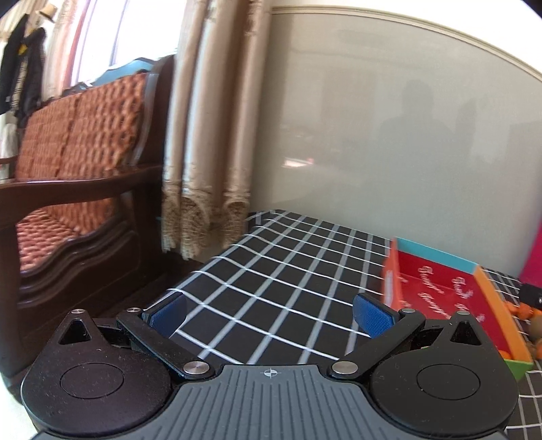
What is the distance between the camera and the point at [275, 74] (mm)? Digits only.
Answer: 545
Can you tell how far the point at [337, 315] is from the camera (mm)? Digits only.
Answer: 268
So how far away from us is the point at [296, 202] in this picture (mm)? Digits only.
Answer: 630
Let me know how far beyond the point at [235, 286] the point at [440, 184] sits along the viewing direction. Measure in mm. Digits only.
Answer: 183
